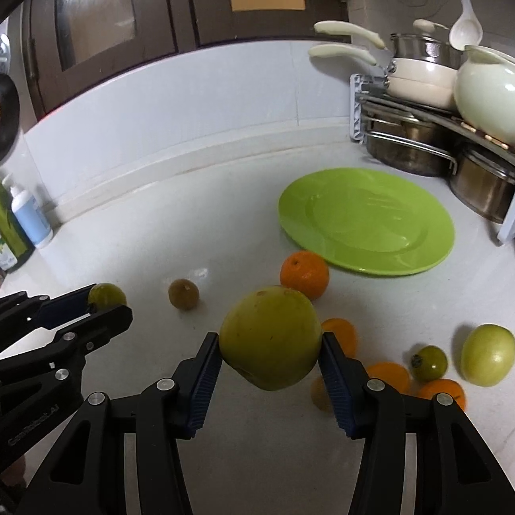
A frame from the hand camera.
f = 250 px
Can you confirm whether the larger yellow-green fruit at column 271, row 334 is narrower than 2 centimetres? Return a boolean.
Answer: false
Which is it for the small fruit at column 305, row 269 to reach the larger yellow-green fruit at column 271, row 334: farther from the camera, or closer to it?
Answer: closer
